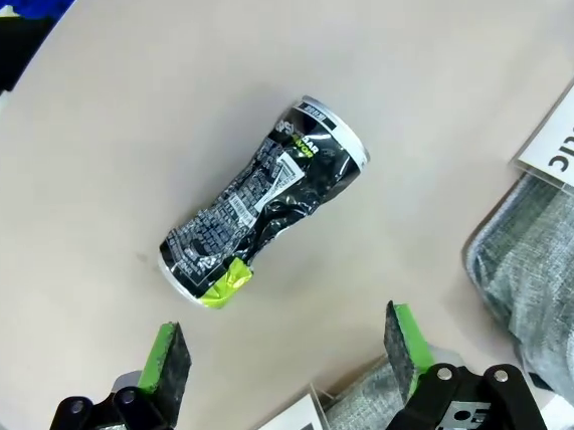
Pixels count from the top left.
From the camera, how far is the spot at (78, 352)? Reply in plain English. Answer: I'd say 10.3 inches.
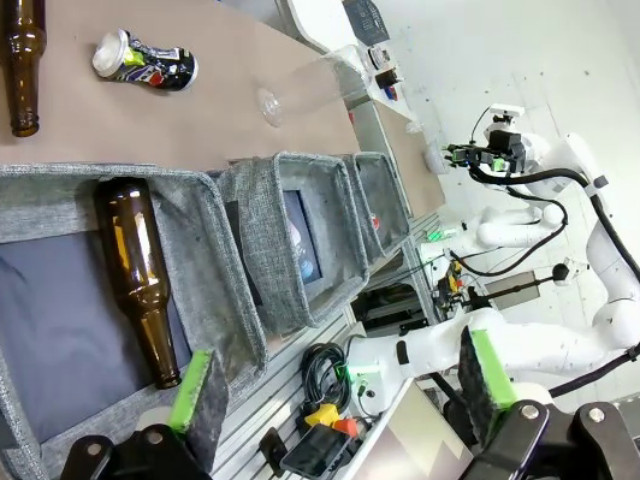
From the camera, how far is the Bottle basket at pixel (64, 175)? Reply in plain English. Answer: I'd say 11.1 inches.
